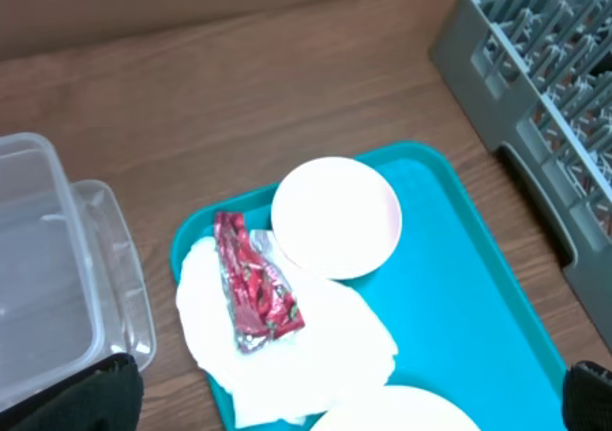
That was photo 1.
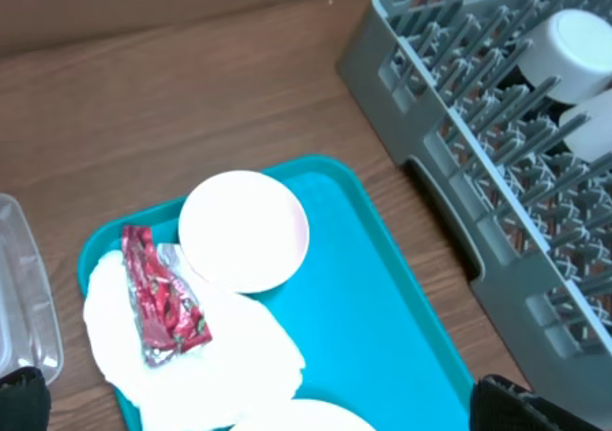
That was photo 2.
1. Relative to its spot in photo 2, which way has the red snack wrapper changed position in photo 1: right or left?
Right
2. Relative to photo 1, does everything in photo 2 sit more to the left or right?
Left
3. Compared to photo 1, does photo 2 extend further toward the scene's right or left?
Right
